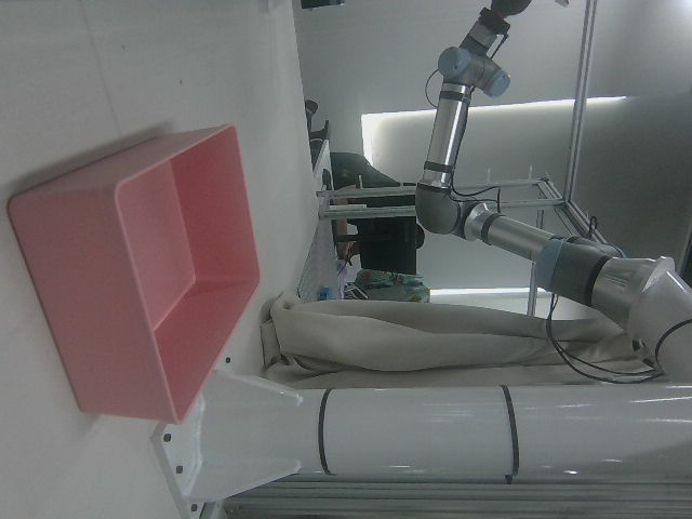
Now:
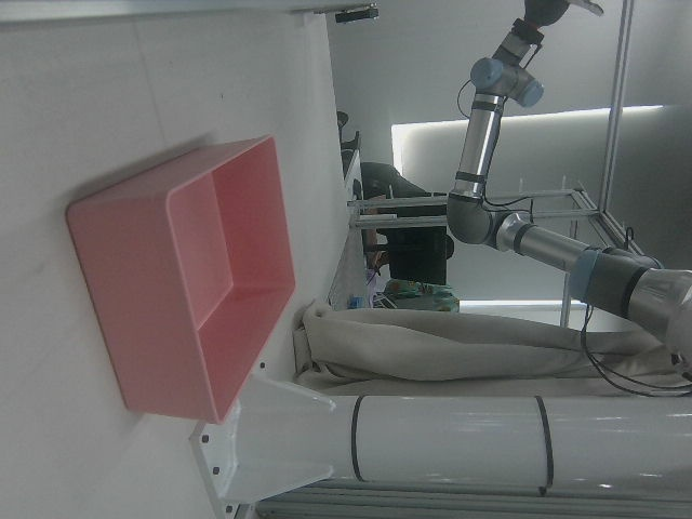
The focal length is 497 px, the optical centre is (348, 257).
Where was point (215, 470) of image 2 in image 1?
[179, 469]
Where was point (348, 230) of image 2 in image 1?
[318, 221]
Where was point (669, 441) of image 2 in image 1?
[631, 427]
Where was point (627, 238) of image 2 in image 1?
[591, 227]
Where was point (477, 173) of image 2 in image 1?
[445, 163]
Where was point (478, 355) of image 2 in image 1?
[446, 344]
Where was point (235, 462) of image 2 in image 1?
[200, 460]
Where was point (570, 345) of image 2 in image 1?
[536, 333]
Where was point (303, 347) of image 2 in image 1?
[271, 340]
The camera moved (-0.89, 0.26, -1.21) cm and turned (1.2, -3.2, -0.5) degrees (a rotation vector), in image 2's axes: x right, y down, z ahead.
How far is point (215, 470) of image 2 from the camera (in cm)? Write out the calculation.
In image 1: (179, 469)
Lens distortion: small
Without the rotation = (179, 469) rotated by (-1.2, 3.2, 0.5) degrees = (206, 476)
Parallax in x = 206 - 215 = -9 px, too small to triangulate
Depth by eye ≈ 67.8 cm
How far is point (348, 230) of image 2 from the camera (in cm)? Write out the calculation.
In image 1: (318, 221)
Lens distortion: small
Without the rotation = (318, 221) rotated by (-1.2, 3.2, 0.5) degrees = (346, 231)
Parallax in x = 346 - 348 = -2 px, too small to triangulate
Depth by eye ≈ 193.6 cm
